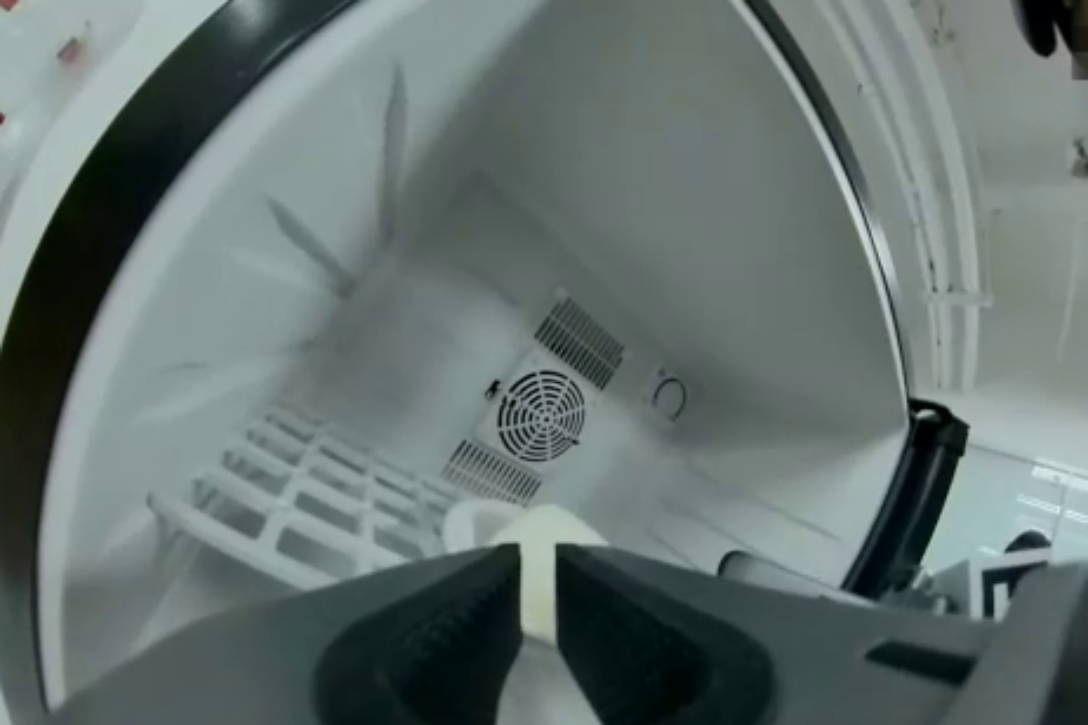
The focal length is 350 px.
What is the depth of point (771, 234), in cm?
16.2
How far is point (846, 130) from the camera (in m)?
0.11
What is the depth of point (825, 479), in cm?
24.5
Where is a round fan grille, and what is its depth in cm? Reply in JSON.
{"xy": [542, 408], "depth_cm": 29.2}
